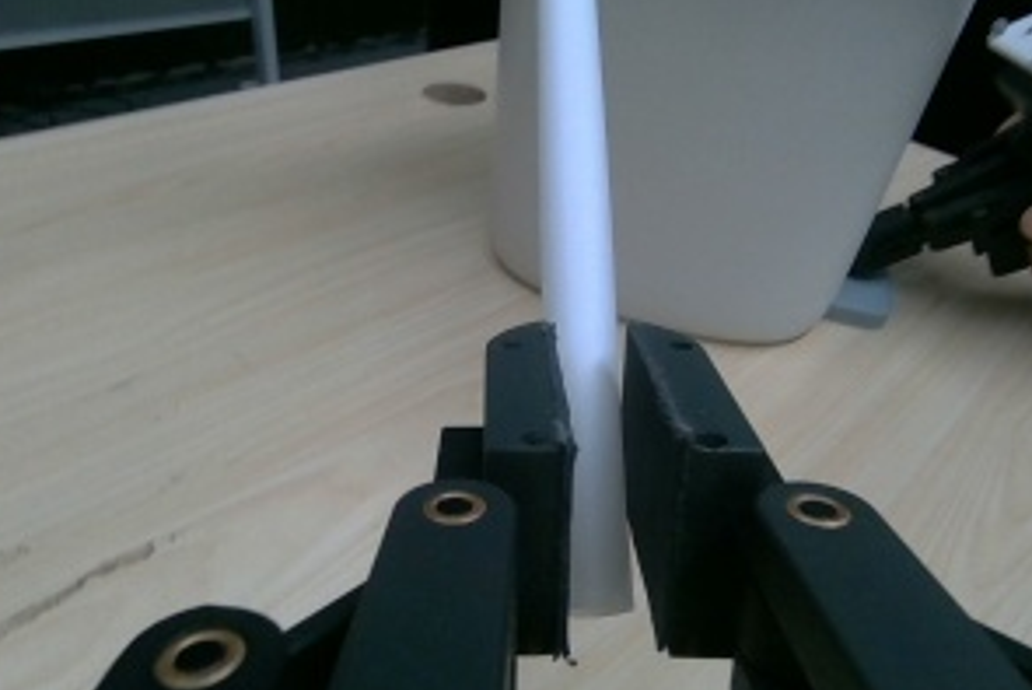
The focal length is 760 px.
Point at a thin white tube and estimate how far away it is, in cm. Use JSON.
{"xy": [568, 68], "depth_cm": 13.6}
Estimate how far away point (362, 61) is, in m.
2.66
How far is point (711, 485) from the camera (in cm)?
7.6
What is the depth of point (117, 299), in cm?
34.5
